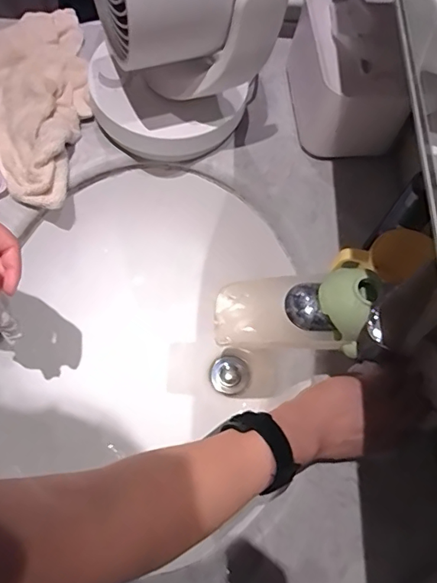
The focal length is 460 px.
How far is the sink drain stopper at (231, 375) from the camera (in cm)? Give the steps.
Endpoints: (229, 354), (229, 396)
Actual size ≈ 5.9 cm
Size in pixels = 396 − 354 = 42 px
Depth = focal length × actual size / size in pixels = 460 × 5.9 / 42 = 64.6 cm
